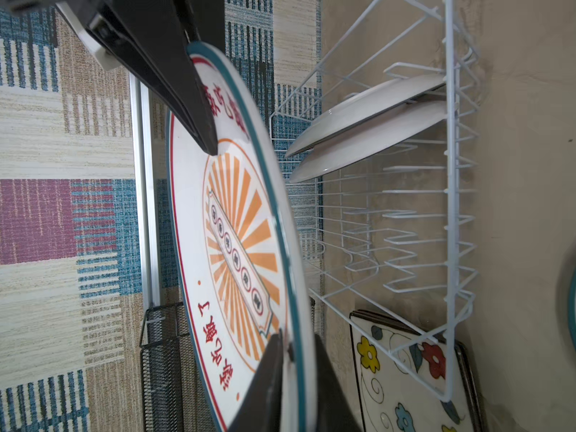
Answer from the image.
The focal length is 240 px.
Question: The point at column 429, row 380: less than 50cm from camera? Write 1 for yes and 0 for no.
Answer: 1

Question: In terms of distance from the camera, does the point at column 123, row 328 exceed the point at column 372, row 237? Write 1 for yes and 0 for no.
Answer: 1

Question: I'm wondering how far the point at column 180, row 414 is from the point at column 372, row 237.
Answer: 41.5cm.

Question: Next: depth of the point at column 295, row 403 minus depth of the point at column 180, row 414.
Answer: -33.9cm.

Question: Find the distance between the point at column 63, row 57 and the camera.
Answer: 44.2cm.

